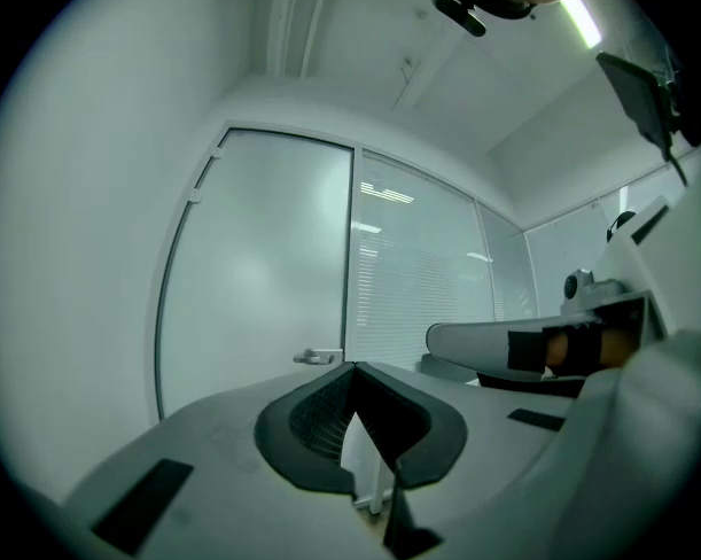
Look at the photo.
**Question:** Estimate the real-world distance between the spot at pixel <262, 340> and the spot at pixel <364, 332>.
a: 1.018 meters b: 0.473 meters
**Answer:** b

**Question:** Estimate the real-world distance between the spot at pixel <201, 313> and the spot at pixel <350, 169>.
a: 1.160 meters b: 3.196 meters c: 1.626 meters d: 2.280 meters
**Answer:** a

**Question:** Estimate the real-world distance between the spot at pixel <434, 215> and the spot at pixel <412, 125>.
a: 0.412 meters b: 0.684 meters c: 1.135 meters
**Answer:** c

